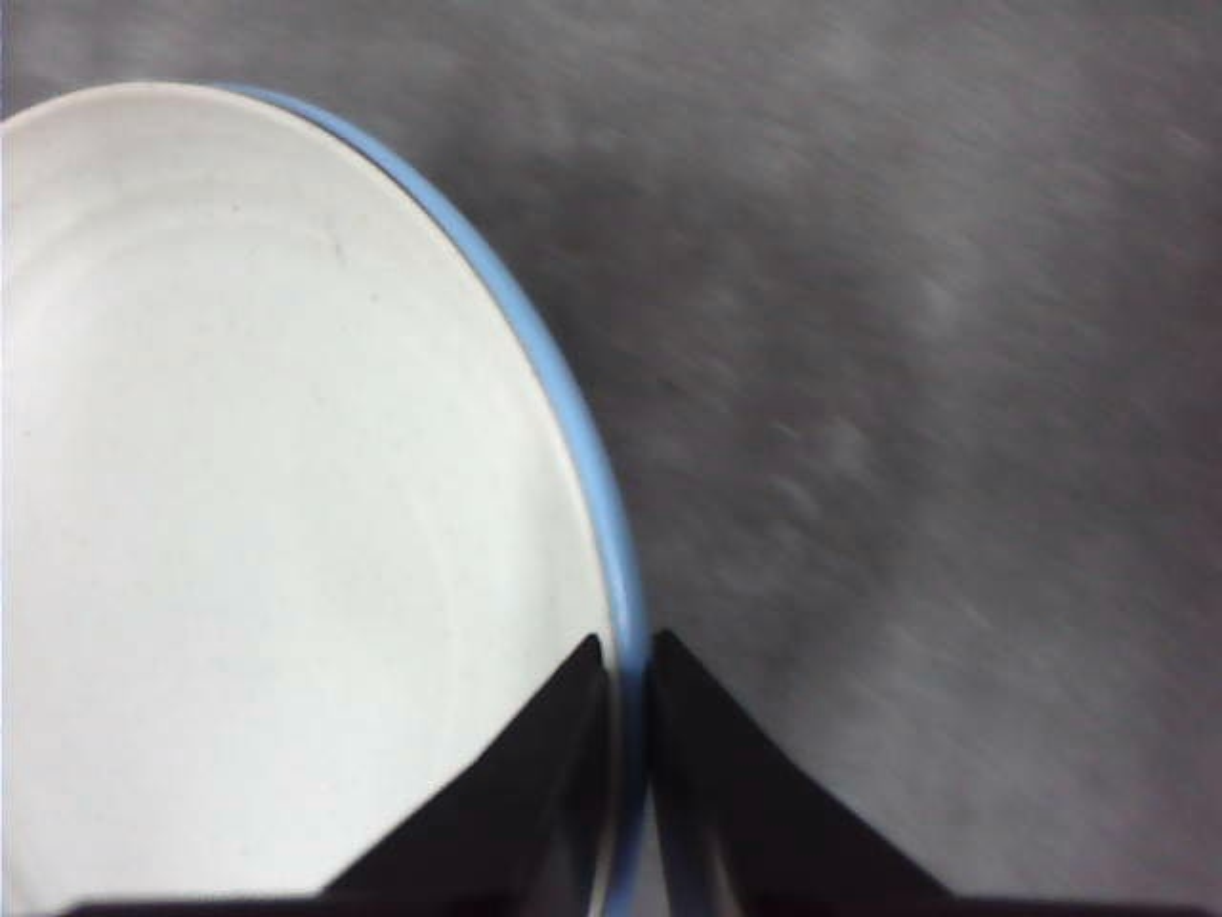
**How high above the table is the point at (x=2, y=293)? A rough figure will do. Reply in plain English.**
Its height is 10 centimeters.

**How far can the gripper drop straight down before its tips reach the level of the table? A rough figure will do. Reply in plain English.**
I'd estimate 11 centimeters.

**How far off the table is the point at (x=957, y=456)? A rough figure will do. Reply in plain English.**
Its height is 0 centimeters.

